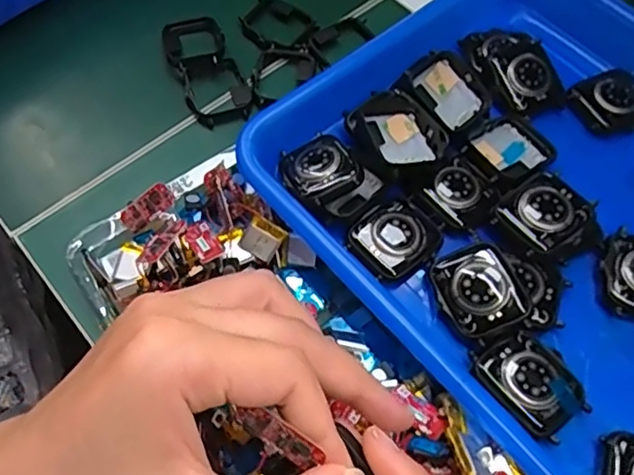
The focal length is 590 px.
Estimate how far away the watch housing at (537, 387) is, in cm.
26.2
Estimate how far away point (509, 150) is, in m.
0.31
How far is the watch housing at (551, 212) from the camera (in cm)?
29.2
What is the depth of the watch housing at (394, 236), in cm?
29.8
